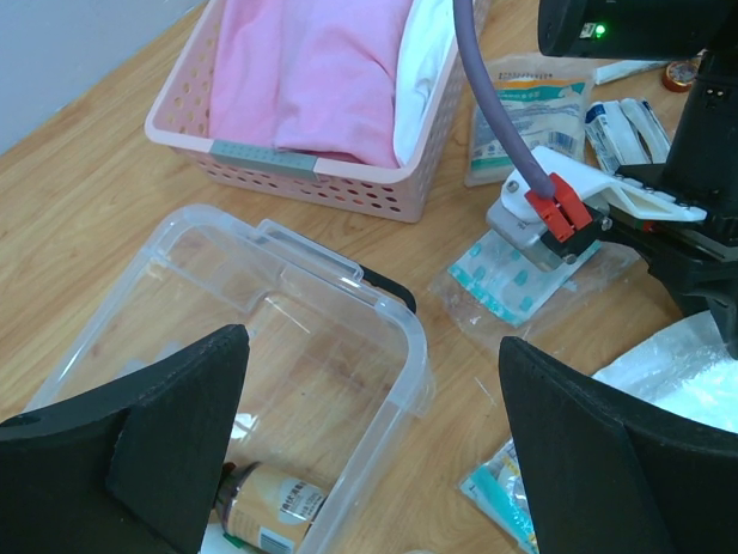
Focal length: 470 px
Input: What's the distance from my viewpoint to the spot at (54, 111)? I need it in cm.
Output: Approximately 49.0 cm.
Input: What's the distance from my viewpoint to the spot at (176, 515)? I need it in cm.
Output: Approximately 9.8 cm.
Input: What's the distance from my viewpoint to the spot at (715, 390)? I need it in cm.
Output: Approximately 27.5 cm.
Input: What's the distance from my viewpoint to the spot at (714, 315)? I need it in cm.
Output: Approximately 24.8 cm.
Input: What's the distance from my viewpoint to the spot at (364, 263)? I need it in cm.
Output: Approximately 36.0 cm.
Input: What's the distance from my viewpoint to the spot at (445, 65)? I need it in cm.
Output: Approximately 30.8 cm.
